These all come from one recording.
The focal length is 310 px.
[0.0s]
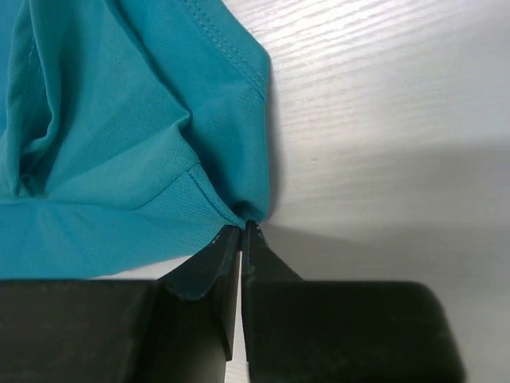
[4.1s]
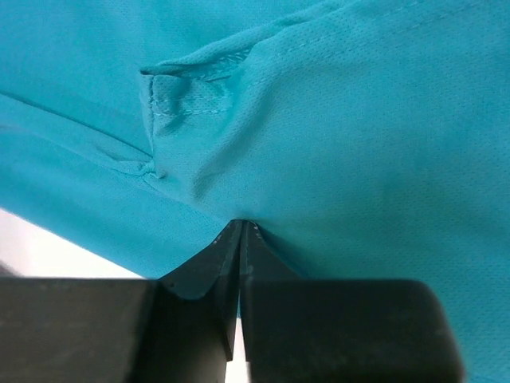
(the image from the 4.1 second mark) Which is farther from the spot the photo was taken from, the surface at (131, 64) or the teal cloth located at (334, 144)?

surface at (131, 64)

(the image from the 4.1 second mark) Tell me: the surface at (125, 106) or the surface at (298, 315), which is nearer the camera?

surface at (298, 315)

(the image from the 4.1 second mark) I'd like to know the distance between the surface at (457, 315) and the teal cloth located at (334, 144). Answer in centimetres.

7.7

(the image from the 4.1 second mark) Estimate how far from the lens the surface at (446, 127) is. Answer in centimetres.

10.4

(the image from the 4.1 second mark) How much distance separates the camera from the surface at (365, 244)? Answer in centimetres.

12.4

